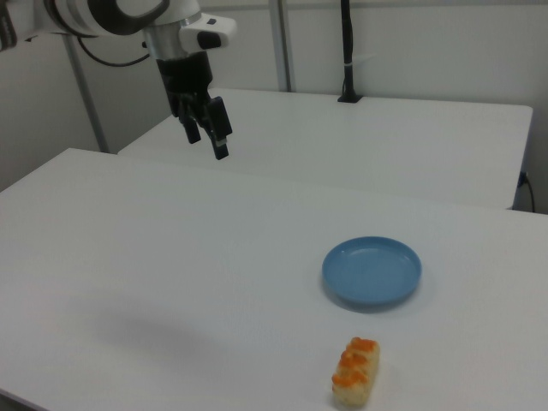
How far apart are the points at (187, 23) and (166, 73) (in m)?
0.08
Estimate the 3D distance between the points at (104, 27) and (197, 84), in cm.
16.7
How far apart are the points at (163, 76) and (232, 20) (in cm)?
12.9
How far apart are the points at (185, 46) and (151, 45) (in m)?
0.05
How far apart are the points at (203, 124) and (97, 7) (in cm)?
23.2
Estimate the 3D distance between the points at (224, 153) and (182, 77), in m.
0.13
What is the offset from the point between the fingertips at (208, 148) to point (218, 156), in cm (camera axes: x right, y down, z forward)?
2.2, 1.7, -4.3
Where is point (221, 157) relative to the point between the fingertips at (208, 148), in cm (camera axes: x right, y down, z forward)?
2.6, 1.8, -4.4
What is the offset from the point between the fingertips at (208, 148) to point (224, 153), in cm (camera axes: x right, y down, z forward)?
3.1, 1.3, -4.6
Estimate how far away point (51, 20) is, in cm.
68.3
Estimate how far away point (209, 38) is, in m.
0.72
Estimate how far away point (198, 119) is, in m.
0.80
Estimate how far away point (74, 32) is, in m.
0.69
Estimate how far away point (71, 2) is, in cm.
63.5
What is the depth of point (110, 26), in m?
0.64
